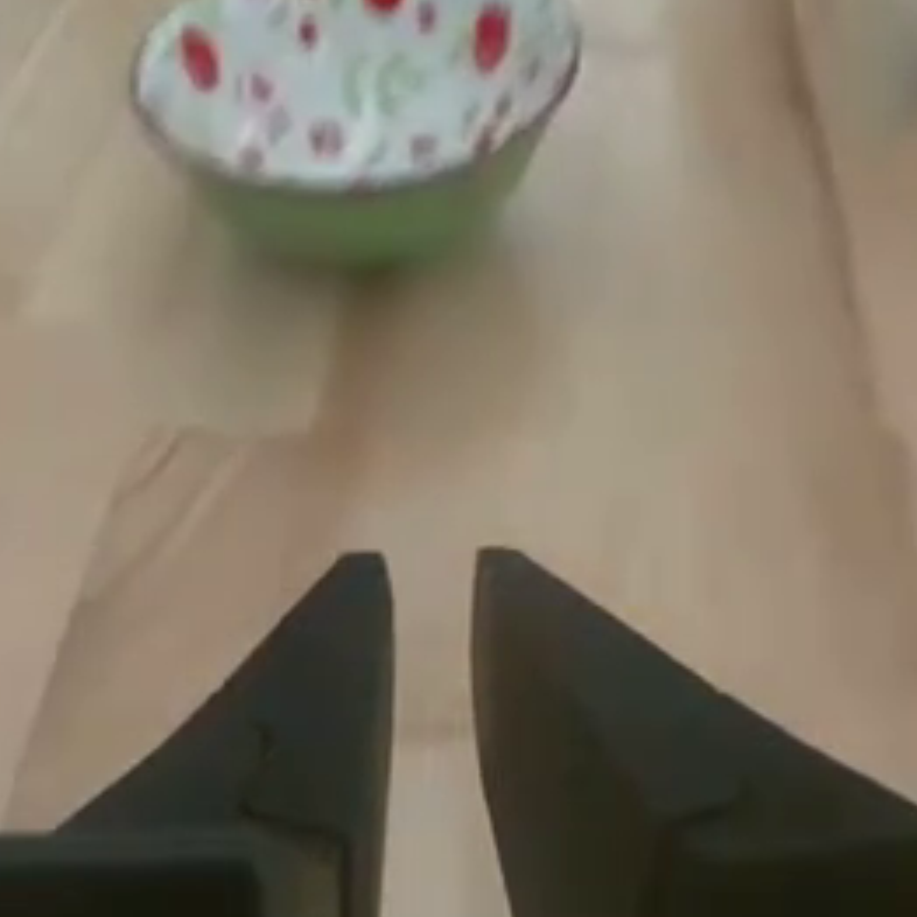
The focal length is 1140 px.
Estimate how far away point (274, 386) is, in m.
0.29
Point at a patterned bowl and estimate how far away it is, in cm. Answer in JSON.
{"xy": [355, 78], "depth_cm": 34.7}
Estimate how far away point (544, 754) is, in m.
0.08
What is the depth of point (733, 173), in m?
0.34
